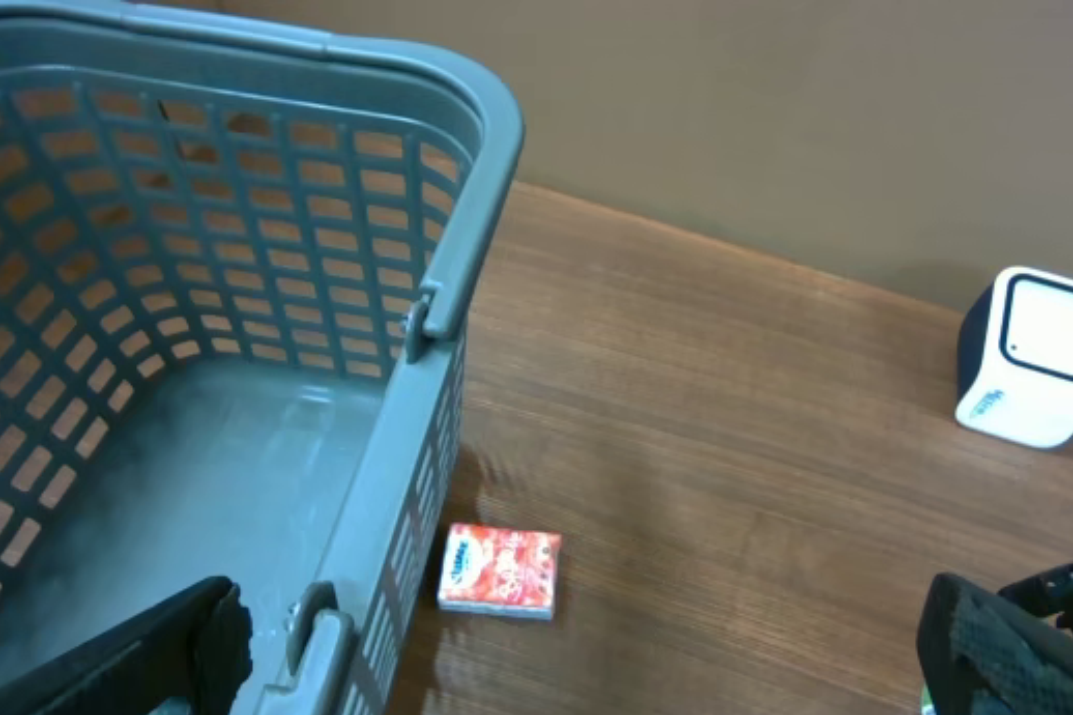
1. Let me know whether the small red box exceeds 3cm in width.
Yes
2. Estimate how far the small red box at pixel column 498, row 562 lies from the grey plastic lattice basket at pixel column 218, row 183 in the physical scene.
28.3cm
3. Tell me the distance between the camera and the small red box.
42.9cm
